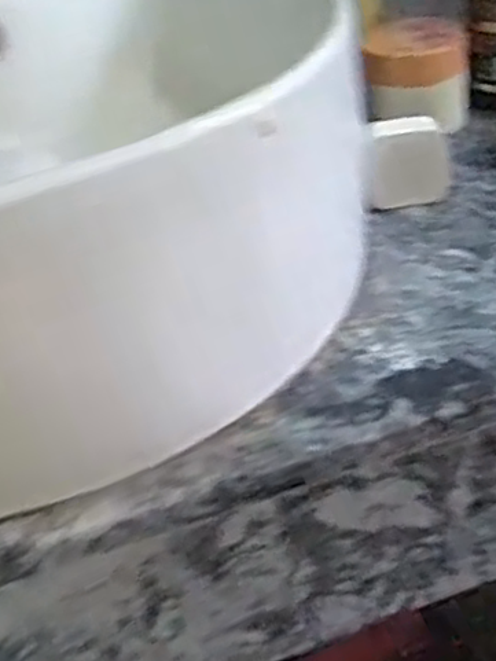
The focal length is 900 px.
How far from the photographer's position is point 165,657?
1.471 feet

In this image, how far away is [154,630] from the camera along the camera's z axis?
0.44 metres

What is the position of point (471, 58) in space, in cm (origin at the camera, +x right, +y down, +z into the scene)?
(16.4, -19.9, 63.1)

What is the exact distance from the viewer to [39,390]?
452 millimetres

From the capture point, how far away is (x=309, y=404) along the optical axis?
1.406 ft

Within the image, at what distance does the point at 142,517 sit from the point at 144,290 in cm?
10.9

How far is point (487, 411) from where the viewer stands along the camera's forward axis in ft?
1.37

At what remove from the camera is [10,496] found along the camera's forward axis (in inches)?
18.10

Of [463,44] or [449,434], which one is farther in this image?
[463,44]

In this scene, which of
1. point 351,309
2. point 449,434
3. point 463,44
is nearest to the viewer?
point 449,434

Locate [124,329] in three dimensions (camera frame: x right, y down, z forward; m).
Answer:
(-0.058, -0.002, 0.446)

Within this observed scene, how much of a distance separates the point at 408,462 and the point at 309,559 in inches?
2.59

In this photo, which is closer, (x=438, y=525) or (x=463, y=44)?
(x=438, y=525)

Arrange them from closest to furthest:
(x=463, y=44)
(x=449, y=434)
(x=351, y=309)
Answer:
(x=449, y=434) < (x=351, y=309) < (x=463, y=44)

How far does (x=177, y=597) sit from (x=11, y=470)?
10.1cm

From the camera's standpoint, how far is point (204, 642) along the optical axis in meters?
0.45

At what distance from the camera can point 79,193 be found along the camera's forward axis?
1.399ft

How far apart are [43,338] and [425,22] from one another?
1.151ft

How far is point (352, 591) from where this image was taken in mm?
461

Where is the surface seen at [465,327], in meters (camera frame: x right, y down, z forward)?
(0.112, -0.002, 0.457)

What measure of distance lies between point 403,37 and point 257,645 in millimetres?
397

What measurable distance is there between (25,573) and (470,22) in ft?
1.52
